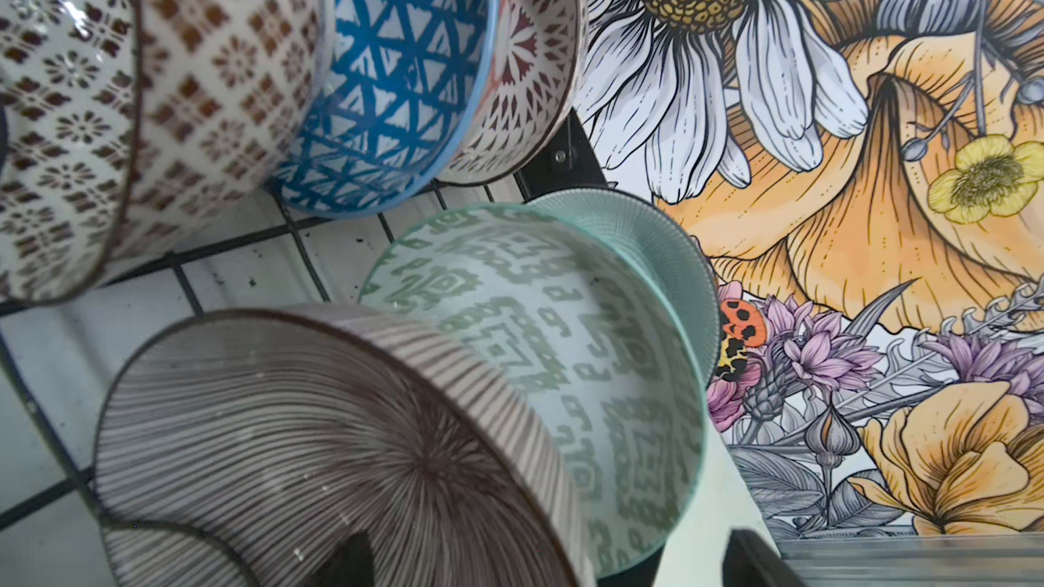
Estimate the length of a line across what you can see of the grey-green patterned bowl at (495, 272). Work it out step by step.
True size ≈ 10.9 cm
Edge pixels: (439, 215), (688, 501)
Size in pixels = sqrt((688 - 439)^2 + (501 - 215)^2) = 379 px
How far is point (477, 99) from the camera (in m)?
0.13
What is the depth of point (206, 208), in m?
0.09
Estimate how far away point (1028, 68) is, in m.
0.30
